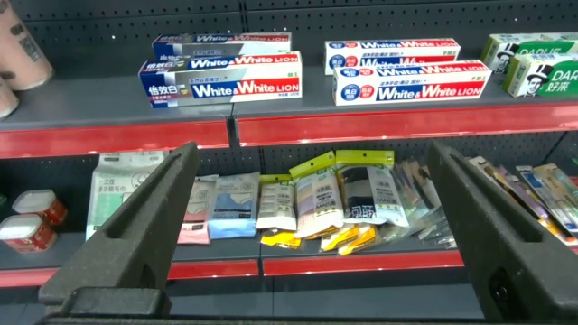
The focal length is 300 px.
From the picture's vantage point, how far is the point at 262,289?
1.044 metres

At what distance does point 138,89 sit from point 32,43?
192 millimetres

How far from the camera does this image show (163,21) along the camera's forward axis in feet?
2.019

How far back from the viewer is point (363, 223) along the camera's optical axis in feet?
2.249

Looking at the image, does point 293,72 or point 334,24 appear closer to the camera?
point 293,72

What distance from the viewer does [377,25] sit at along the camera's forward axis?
626 millimetres

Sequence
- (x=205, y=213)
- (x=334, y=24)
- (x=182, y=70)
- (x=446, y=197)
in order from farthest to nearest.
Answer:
(x=205, y=213)
(x=334, y=24)
(x=182, y=70)
(x=446, y=197)

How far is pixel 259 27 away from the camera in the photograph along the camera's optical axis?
2.058 feet

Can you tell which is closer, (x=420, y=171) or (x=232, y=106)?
(x=232, y=106)

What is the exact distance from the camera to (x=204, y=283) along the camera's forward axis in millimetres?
1060

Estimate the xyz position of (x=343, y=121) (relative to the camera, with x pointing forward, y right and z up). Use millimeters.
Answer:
(415, 78, 58)

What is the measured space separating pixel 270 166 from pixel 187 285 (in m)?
0.543

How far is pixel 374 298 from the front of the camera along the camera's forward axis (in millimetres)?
1017

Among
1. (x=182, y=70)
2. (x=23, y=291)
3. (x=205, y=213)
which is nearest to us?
(x=182, y=70)

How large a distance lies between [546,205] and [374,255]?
1.794 ft

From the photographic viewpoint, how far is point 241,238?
0.763 meters

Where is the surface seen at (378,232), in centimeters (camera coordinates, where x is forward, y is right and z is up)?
(69.1, 21.2, -16.1)

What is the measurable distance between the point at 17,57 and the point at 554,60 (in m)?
0.788

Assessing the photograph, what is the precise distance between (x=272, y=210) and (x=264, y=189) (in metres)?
0.078

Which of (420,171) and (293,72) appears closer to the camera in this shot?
(293,72)

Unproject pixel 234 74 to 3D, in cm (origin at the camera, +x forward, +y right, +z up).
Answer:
(41.7, -7.3, 12.3)

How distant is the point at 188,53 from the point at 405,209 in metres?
0.595

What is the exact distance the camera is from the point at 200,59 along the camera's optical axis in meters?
0.430
